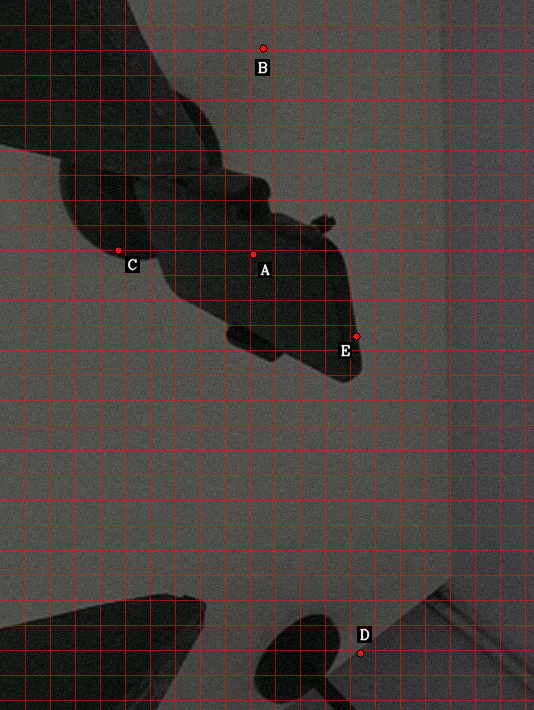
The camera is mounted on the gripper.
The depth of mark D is 99.4 cm.
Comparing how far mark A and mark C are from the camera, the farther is mark C.
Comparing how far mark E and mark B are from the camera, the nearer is mark E.
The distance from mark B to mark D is 76.3 cm.
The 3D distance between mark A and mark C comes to 20.2 cm.
